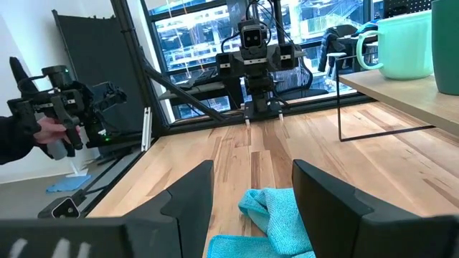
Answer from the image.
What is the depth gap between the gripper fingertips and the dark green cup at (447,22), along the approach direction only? The gripper's remaining advance to be level with the dark green cup at (447,22) is 17.1 centimeters.
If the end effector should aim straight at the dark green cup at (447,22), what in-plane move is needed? Aligning the claw with the dark green cup at (447,22) in the gripper frame takes 21.3 centimeters right and 7.6 centimeters up.
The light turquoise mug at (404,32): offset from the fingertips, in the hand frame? From the current fingertip position, the light turquoise mug at (404,32) is reached by moving 22.8 centimeters right, 6.9 centimeters up and 25.5 centimeters forward.
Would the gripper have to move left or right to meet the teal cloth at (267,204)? To grasp the teal cloth at (267,204), the jaws have to slide right.
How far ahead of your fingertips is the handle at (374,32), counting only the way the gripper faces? Along where the gripper points, the separation between its tips and the handle at (374,32) is 28.8 centimeters.
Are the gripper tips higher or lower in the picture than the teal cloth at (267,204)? The gripper tips are higher in the picture.
